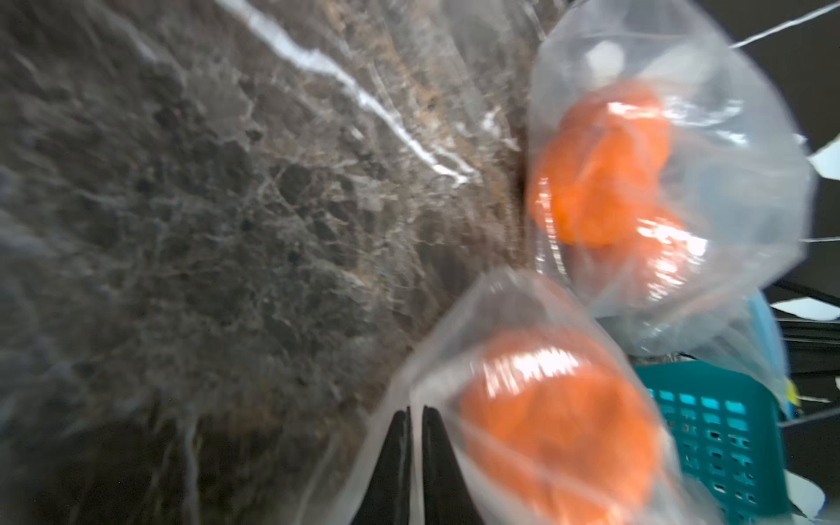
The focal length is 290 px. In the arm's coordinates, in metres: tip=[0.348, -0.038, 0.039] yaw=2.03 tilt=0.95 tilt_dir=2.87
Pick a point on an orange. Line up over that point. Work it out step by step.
Orange: at (599, 165)
Where the gripper would land: (372, 406)
Gap right in the image ≈ 0.113 m
Gap up in the image ≈ 0.108 m
Image right, in the arm's axes = (cos(yaw), sin(yaw)) = (cos(2.03), sin(2.03)) = (-0.443, 0.896)
Image up, in the arm's axes = (-sin(yaw), cos(yaw)) = (-0.896, -0.443)
Move = gap right × image right + gap up × image up = 0.113 × (-0.443, 0.896) + 0.108 × (-0.896, -0.443) = (-0.147, 0.053) m
Goal = tip + move = (0.348, -0.038) + (-0.147, 0.053) = (0.201, 0.015) m
Length of the move = √((-0.147)² + 0.053²) = 0.156 m
Lined up already (within 0.02 m)? 0.156 ≥ 0.02, so no
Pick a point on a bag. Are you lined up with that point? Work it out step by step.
Bag: at (678, 248)
Where the gripper would land: (372, 406)
Gap right in the image ≈ 0.146 m
Gap up in the image ≈ 0.064 m
Image right, in the arm's axes = (cos(yaw), sin(yaw)) = (cos(2.03), sin(2.03)) = (-0.443, 0.896)
Image up, in the arm's axes = (-sin(yaw), cos(yaw)) = (-0.896, -0.443)
Move = gap right × image right + gap up × image up = 0.146 × (-0.443, 0.896) + 0.064 × (-0.896, -0.443) = (-0.122, 0.102) m
Goal = tip + move = (0.348, -0.038) + (-0.122, 0.102) = (0.226, 0.064) m
Length of the move = √((-0.122)² + 0.102²) = 0.159 m
Lined up (within 0.02 m)? 0.159 ≥ 0.02, so no
